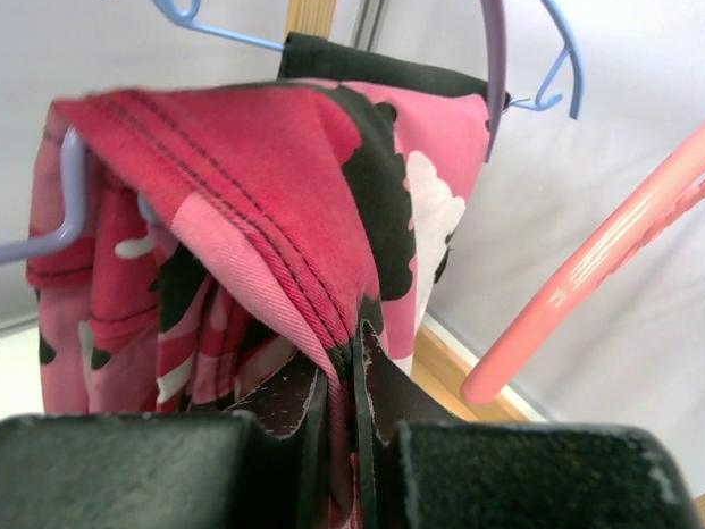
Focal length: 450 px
Q: Estimate the true distance between the spot at (240, 286) and the spot at (109, 367).
A: approx 6.2 centimetres
Q: Which is the more distant of the spot at (185, 315) and the spot at (258, 51)?
A: My answer is the spot at (258, 51).
Q: Which is closer: the spot at (280, 477), the spot at (64, 318)?
A: The spot at (280, 477) is the nearer one.
Q: what's the real distance the spot at (280, 477) to the spot at (185, 315)
A: Approximately 9.7 centimetres.
